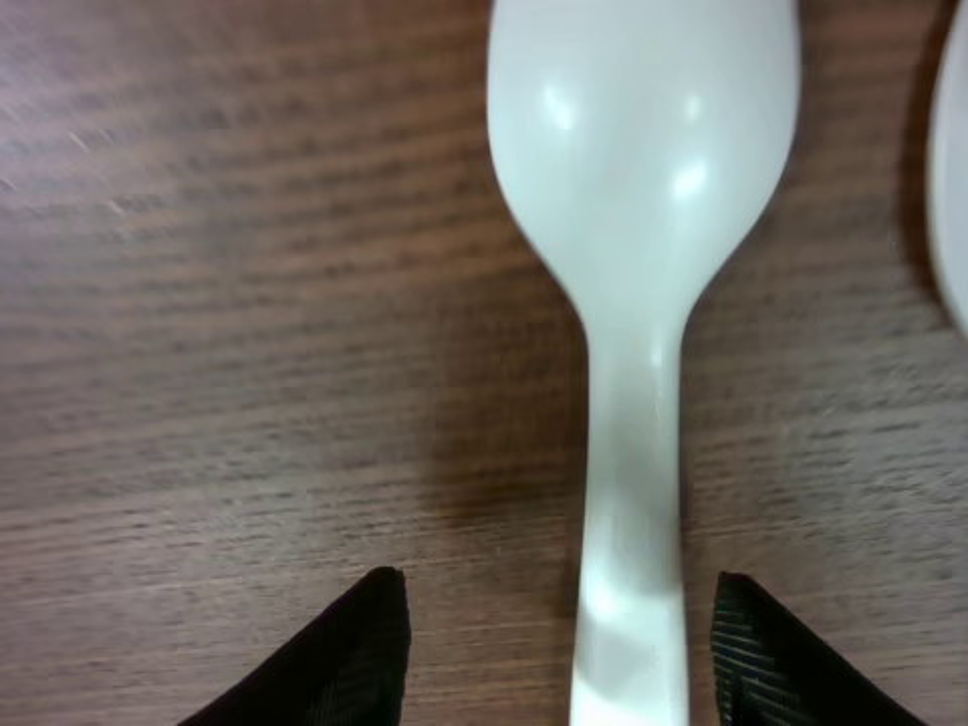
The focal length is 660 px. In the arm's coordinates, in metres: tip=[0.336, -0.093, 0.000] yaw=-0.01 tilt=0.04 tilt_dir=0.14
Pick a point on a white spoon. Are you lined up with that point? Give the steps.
White spoon: pixel (642, 87)
Spot straight below the gripper: (554, 544)
Error right in the image ≈ 0.009 m
Error up in the image ≈ 0.069 m
Image right, in the arm's axes = (cos(yaw), sin(yaw)) = (cos(-0.01), sin(-0.01)) = (1.000, -0.010)
Image up, in the arm's axes = (-sin(yaw), cos(yaw)) = (0.010, 1.000)
Move = error right × image right + error up × image up = 0.009 × (1.000, -0.010) + 0.069 × (0.010, 1.000) = (0.010, 0.069) m
Target = tip + move = (0.336, -0.093) + (0.010, 0.069) = (0.346, -0.024) m
Distance to move = √(0.010² + 0.069²) = 0.070 m
Lined up (within 0.02 m)? 0.070 ≥ 0.02, so no
